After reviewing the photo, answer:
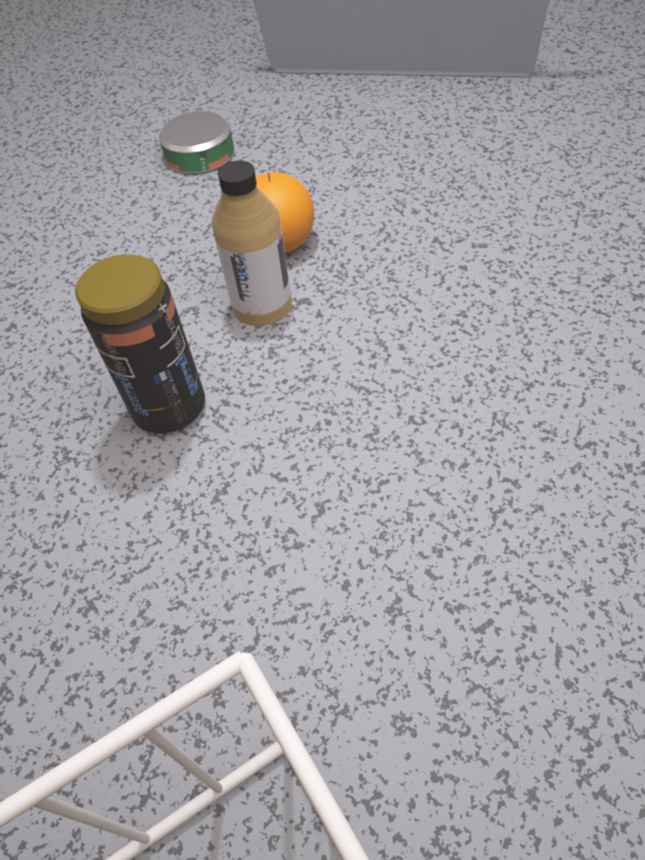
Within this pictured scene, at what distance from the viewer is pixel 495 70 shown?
86.5 cm

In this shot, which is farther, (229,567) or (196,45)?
(196,45)

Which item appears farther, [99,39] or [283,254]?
[99,39]

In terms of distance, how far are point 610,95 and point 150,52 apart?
64.7cm

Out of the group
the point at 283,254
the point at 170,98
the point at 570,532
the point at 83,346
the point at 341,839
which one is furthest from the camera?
the point at 170,98

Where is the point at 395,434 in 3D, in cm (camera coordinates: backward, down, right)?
(-54.7, 0.4, 6.0)

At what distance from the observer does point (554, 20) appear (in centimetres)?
95.6

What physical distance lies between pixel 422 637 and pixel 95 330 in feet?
1.008

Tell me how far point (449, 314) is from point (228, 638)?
352 millimetres

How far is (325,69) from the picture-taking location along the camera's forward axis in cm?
90.5

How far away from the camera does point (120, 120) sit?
879mm

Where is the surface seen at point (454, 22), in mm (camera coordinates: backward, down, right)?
(-804, -489, 159)

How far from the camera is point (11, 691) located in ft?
1.463

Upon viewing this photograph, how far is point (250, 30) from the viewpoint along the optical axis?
3.308ft

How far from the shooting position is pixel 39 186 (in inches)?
31.55

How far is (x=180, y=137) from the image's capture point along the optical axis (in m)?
0.777

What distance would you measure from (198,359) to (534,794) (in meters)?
0.428
